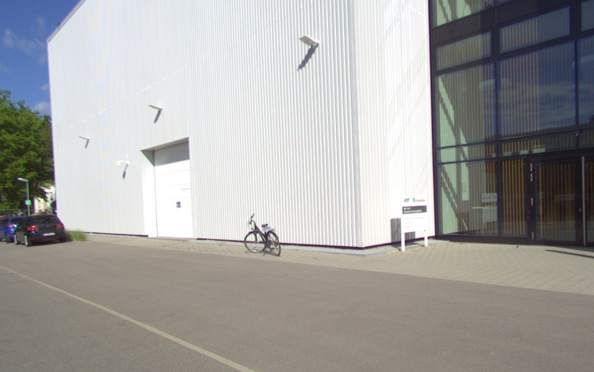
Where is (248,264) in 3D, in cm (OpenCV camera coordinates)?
(-122, 196, 1103)

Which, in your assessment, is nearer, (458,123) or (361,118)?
(361,118)

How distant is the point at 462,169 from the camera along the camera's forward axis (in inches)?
618

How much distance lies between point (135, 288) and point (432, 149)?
10.1m

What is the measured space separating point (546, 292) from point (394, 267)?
3322mm

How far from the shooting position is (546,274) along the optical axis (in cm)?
751

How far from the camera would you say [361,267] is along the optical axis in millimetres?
9568

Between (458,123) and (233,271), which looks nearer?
(233,271)

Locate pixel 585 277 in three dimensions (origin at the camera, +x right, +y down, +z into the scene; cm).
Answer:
(489, 150, 709)

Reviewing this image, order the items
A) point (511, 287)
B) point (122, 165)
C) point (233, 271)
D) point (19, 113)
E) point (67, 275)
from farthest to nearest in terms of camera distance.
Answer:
point (19, 113)
point (122, 165)
point (67, 275)
point (233, 271)
point (511, 287)

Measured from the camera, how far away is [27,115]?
4995 centimetres

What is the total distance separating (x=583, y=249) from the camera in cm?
1058

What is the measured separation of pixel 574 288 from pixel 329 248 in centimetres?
718

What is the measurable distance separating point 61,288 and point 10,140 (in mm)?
43522

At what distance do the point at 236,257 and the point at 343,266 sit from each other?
13.3 ft

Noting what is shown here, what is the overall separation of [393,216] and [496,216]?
311 cm

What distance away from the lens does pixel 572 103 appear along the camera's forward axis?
37.0 feet

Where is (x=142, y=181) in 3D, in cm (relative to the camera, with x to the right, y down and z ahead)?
(-786, -21, 2246)

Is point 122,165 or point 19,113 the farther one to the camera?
point 19,113

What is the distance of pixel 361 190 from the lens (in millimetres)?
11726

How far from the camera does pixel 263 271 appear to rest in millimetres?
9776

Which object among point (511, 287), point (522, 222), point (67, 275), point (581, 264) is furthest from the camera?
point (522, 222)

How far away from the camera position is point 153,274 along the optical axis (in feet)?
34.1
